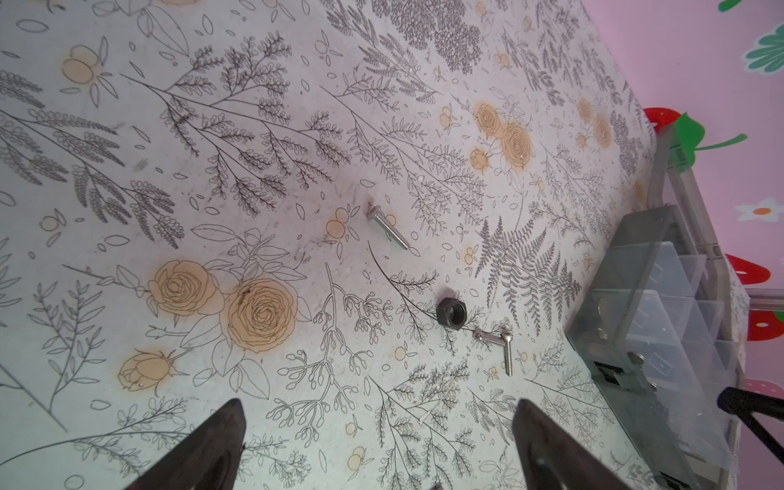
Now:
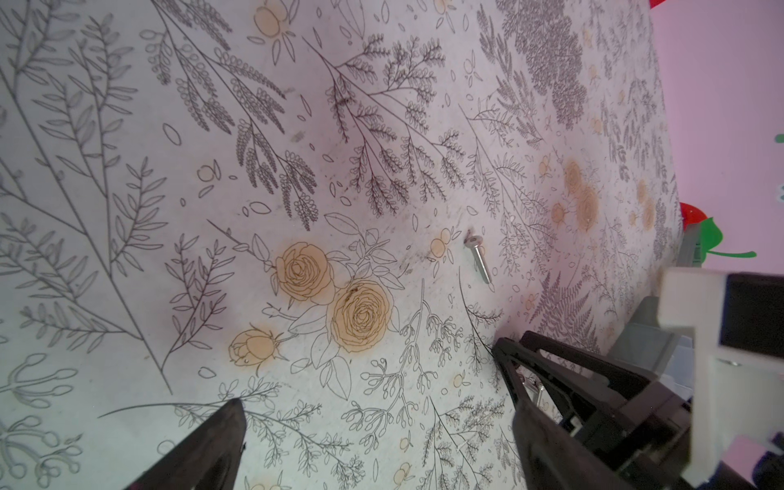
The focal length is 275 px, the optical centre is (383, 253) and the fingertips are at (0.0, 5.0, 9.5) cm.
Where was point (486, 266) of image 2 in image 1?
[399, 233]
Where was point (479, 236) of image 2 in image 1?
[380, 205]
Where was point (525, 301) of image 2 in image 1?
[463, 256]
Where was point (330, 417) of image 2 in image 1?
[253, 420]
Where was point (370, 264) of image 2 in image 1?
[258, 263]
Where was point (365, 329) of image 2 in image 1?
[270, 327]
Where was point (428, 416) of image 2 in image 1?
[373, 395]
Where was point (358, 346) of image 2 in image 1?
[266, 344]
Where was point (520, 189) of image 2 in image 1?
[422, 147]
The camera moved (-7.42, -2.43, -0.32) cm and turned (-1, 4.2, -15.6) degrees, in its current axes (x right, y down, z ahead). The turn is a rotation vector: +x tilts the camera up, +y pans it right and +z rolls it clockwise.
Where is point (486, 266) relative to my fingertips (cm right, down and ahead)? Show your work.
In image 1: (399, 233)
Lens distortion: small
Without the rotation = (399, 233) rotated by (1, -4.2, 15.6) degrees = (385, 231)
Shift in x = 385 − 486 = -101 px
Pixels from centre = 385 − 383 = 2 px
Depth = (focal length × move right − pixels from centre × move ahead) / shift = (275 × (-7.42) − 2 × (-0.32)) / (-101) = (-2040.5 − (-0.64)) / (-101) = -2039.86 / (-101) = 20.2 cm
Right of the camera = (x − centre x) × depth / focal length = (486 − 383) × 20.2 / 275 = 7.6 cm
Down from the camera = (y − centre y) × depth / focal length = (266 − 253) × 20.2 / 275 = 1.0 cm
From the fingertips = (right, down, depth) − fingertips = (7.6, 1.0, 20.2) − (0.0, 5.0, 9.5) = (7.6, -4.0, 10.7) cm
Between the fingers? no
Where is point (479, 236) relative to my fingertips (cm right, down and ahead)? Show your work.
In image 1: (380, 205)
Lens distortion: small
Without the rotation = (380, 205) rotated by (1, -4.2, 15.6) degrees = (374, 198)
Shift in x = 374 − 479 = -105 px
Pixels from centre = 374 − 383 = -9 px
Depth = (focal length × move right − pixels from centre × move ahead) / shift = (275 × (-7.42) − (-9) × (-0.32)) / (-105) = (-2040.5 − 2.88) / (-105) = -2043.38 / (-105) = 19.5 cm
Right of the camera = (x − centre x) × depth / focal length = (479 − 383) × 19.5 / 275 = 6.8 cm
Down from the camera = (y − centre y) × depth / focal length = (236 − 253) × 19.5 / 275 = -1.2 cm
From the fingertips = (right, down, depth) − fingertips = (6.8, -1.2, 19.5) − (0.0, 5.0, 9.5) = (6.8, -6.2, 10.0) cm
Between the fingers? no
